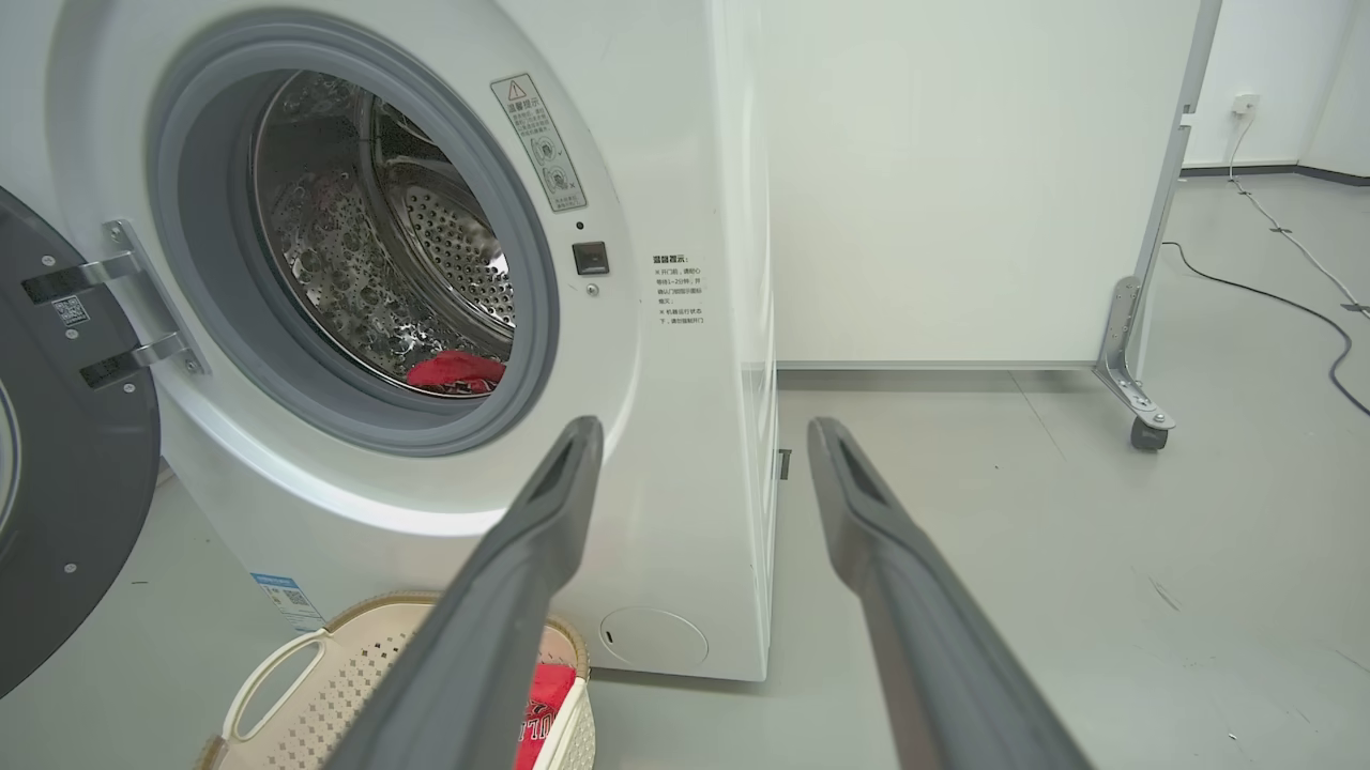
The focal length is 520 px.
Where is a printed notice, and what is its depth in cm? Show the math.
Pixel: (678, 271)
Edge pixels: (677, 253), (682, 325)
Apparent size = √((682 − 677)² + (325 − 253)²) = 72 px
Actual size ≈ 4.2 cm
Depth = focal length × actual size / apparent size = 520 × 4.2 / 72 = 30.3 cm
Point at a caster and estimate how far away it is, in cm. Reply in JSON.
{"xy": [1148, 440], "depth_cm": 75.5}
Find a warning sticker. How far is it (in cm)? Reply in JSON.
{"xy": [516, 92], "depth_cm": 28.5}
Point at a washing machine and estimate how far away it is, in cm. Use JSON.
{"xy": [306, 217], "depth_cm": 52.2}
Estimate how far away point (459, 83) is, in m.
0.289
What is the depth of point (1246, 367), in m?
0.922
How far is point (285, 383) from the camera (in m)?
0.438
